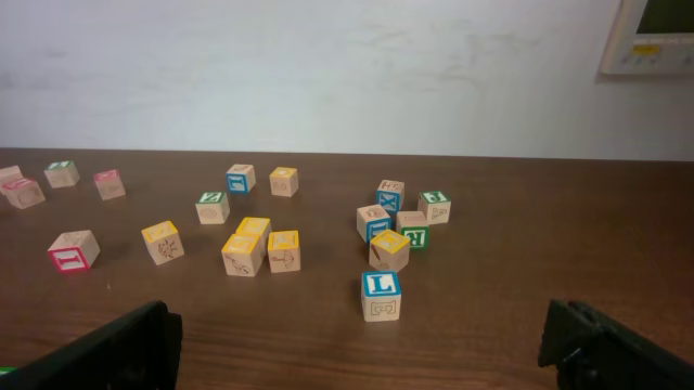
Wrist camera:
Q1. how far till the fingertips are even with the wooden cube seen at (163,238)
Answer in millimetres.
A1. Estimated 246 millimetres.

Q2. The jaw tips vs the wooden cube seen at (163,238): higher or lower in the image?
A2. In the image, the jaw tips appear lower than the wooden cube seen at (163,238).

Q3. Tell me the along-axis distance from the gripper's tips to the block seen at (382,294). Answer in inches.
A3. 6.4 inches in the pointing direction.

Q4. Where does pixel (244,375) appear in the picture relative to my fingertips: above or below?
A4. In the picture, pixel (244,375) is below the fingertips.

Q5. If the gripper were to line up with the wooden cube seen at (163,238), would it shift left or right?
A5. Left, judging by the image.

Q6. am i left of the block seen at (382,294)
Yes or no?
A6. yes

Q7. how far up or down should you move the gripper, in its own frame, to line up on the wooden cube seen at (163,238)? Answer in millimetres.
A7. Move the gripper 127 millimetres down.

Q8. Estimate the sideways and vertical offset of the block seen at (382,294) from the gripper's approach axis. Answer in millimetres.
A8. You'd move 31 millimetres right and 128 millimetres down.

